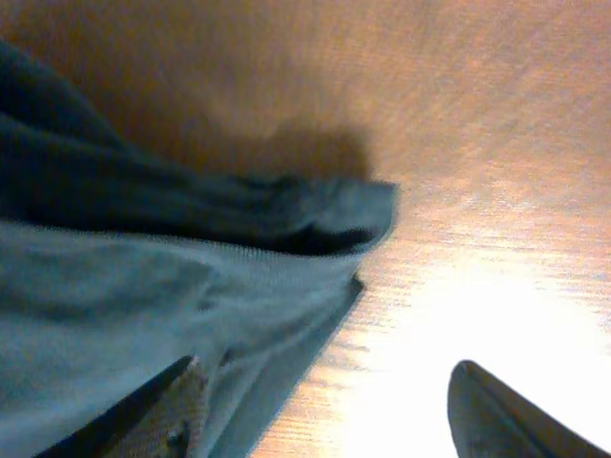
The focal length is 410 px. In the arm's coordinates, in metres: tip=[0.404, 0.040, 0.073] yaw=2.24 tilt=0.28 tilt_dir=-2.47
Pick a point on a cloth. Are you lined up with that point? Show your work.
Cloth: pixel (116, 262)
Spot straight below the gripper: (327, 283)
Error right in the image ~ -0.087 m
Error up in the image ~ 0.009 m
Image right, in the arm's axes = (cos(yaw), sin(yaw)) = (cos(2.24), sin(2.24)) = (-0.620, 0.784)
Image up, in the arm's axes = (-sin(yaw), cos(yaw)) = (-0.784, -0.620)
Move = error right * image right + error up * image up = -0.087 * (-0.620, 0.784) + 0.009 * (-0.784, -0.620) = (0.047, -0.074) m
Target = tip + move = (0.404, 0.040) + (0.047, -0.074) = (0.451, -0.034) m
Length of the move = sqrt(0.047**2 + (-0.074)**2) = 0.088 m
Lined up (within 0.02 m)? 0.088 >= 0.02, so no
